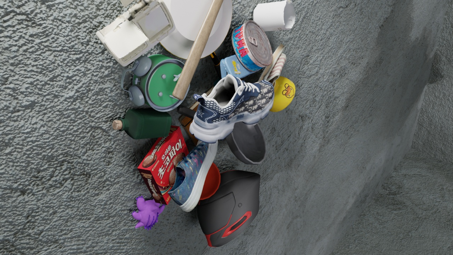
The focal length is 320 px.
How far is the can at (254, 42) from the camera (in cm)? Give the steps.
Opposite edges: (241, 25), (262, 68)
Real size across the view ≈ 12.9 cm
Size in pixels = √((262 − 241)² + (68 − 25)²) = 48 px
Depth = focal length × real size / size in pixels = 320 × 12.9 / 48 = 86.0 cm
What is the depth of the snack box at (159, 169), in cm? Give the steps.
Opposite edges: (179, 127), (153, 198)
Real size across the view ≈ 19.6 cm
Size in pixels = √((179 − 153)² + (198 − 127)²) = 76 px
Depth = focal length × real size / size in pixels = 320 × 19.6 / 76 = 82.5 cm
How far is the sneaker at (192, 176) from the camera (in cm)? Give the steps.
Opposite edges: (203, 142), (180, 207)
Real size across the view ≈ 18.4 cm
Size in pixels = √((203 − 180)² + (207 − 142)²) = 69 px
Depth = focal length × real size / size in pixels = 320 × 18.4 / 69 = 85.3 cm
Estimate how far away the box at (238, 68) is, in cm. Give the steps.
Opposite edges: (220, 71), (255, 72)
Real size across the view ≈ 9.5 cm
Size in pixels = √((255 − 220)² + (72 − 71)²) = 35 px
Depth = focal length × real size / size in pixels = 320 × 9.5 / 35 = 86.9 cm
